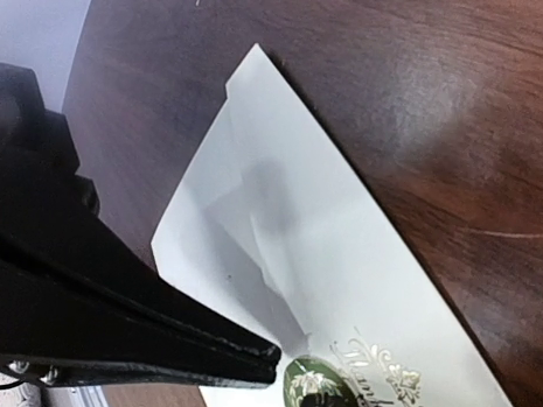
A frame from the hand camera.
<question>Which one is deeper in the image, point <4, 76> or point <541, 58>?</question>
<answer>point <4, 76></answer>
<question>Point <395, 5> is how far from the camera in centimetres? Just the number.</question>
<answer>8.9</answer>
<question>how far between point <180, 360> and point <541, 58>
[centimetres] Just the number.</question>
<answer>9.7</answer>
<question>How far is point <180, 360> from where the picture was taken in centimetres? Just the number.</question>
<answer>8.0</answer>
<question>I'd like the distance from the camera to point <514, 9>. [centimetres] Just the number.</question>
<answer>6.5</answer>
